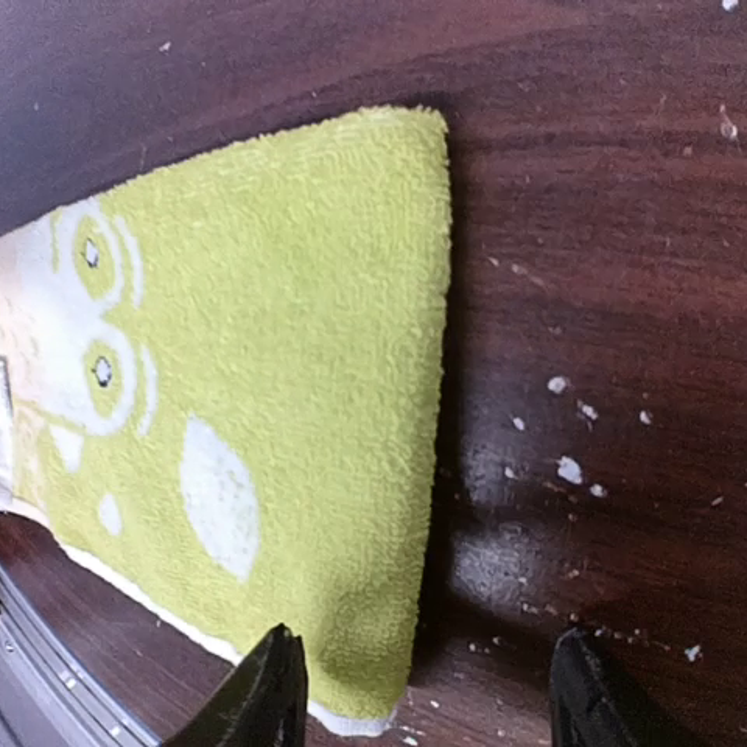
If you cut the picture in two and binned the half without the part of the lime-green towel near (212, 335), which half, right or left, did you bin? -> right
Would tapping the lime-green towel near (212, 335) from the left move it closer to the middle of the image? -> yes
